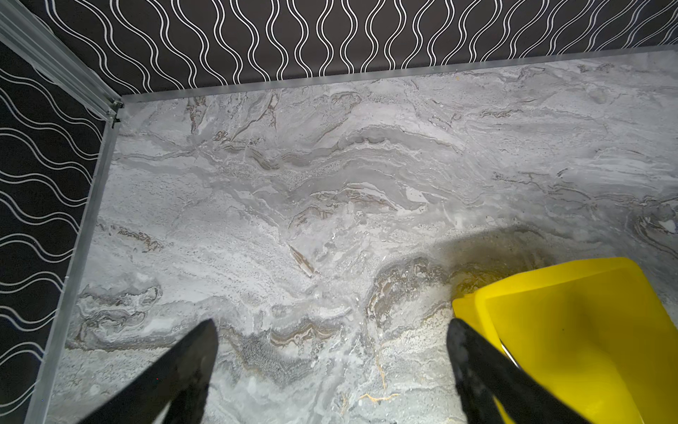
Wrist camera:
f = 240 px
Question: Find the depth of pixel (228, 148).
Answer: roughly 0.384 m

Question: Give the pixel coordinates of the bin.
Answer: (569, 312)

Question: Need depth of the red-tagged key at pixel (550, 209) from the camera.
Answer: not in this picture

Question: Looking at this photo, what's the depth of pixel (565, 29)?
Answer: roughly 0.442 m

